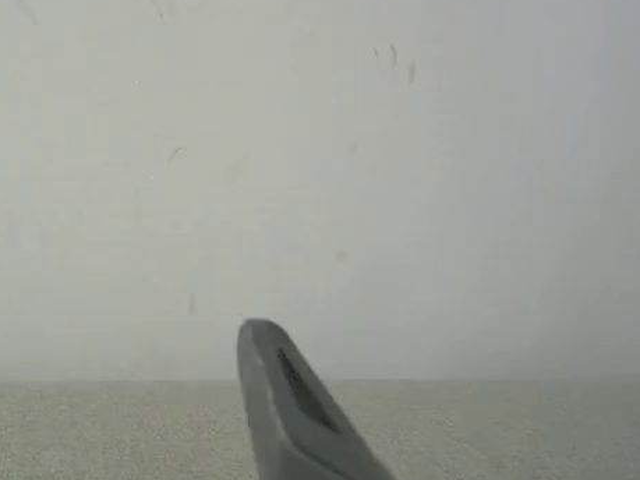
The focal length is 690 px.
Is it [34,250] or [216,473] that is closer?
[216,473]

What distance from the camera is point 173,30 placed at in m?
0.472

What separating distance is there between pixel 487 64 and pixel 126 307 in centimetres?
33.6

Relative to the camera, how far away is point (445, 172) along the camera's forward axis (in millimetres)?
601

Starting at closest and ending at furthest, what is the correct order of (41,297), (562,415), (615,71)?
(562,415) < (41,297) < (615,71)

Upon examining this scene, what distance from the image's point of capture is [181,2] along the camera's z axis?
0.467 m

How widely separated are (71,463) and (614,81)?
0.512 meters

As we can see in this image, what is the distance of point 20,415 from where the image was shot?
358 millimetres

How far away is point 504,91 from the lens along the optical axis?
58.8cm

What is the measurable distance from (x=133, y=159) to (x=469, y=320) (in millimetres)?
343

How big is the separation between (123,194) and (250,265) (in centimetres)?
12.4

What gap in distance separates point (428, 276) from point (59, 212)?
32.2 centimetres

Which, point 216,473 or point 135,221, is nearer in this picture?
point 216,473

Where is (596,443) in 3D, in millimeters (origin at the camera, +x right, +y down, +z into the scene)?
(145, 111, 426)

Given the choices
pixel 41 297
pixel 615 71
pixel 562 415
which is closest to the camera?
pixel 562 415

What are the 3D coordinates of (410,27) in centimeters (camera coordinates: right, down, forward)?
(6.2, -15.5, 53.6)

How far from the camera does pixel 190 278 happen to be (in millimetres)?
558

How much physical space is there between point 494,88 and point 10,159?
37.3cm

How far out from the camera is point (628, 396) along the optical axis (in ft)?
1.592

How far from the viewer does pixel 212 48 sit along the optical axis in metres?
0.488

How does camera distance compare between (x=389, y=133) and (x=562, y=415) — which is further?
(x=389, y=133)

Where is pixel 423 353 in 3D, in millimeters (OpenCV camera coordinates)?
(88, 104, 675)

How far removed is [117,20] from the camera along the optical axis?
455mm
